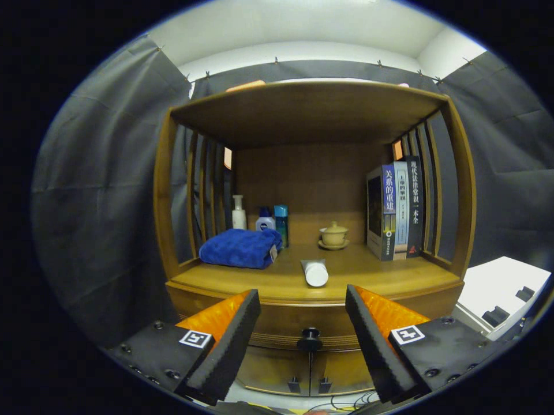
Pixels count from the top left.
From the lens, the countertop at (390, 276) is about 28.2 centimetres away.
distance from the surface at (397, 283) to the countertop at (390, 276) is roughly 3.2 centimetres
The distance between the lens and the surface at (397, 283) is 25.1 centimetres.
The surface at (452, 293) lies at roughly 18.2 centimetres from the camera.
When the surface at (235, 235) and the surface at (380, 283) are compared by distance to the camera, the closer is the surface at (380, 283).
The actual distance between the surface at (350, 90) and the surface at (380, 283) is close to 39.8 centimetres.
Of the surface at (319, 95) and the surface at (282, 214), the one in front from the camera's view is the surface at (319, 95).
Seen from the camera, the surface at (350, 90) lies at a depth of 25.7 centimetres.
